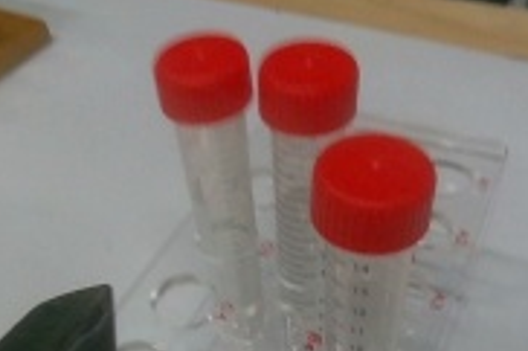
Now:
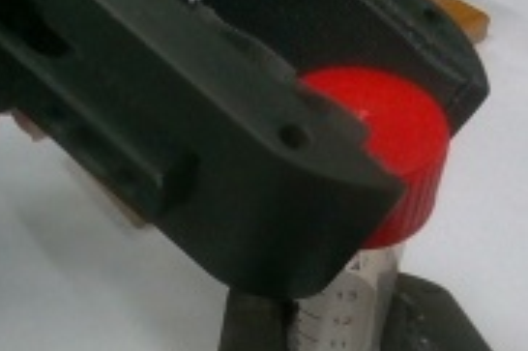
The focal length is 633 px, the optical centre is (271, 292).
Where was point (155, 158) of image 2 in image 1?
moved
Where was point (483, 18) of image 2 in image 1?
[39, 24]
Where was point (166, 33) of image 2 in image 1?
moved
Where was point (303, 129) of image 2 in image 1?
moved
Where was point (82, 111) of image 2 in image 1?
moved
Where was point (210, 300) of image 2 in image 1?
out of view
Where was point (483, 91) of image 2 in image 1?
moved
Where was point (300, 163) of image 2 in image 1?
moved
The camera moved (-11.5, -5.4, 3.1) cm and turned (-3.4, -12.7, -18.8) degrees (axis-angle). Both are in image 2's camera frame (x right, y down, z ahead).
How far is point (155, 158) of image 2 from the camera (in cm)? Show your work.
Match in image 1: it moved, so can't triangulate
Depth ≈ 6.5 cm
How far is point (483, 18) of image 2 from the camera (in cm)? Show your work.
Match in image 1: (39, 24)
Lens distortion: small
Without the rotation = (39, 24) rotated by (3.4, 12.7, 18.8) degrees = (283, -47)
Disparity in x = 283 − 483 = -200 px
Pixels from centre = 283 − 271 = 12 px
Depth = (focal length × move right − pixels from centre × move ahead) ÷ disparity = (633 × (-11.5) − 12 × 3.1) ÷ (-200) = (-7279.5 − 37.2) ÷ (-200) = -7316.7 ÷ (-200) = 36.6 cm
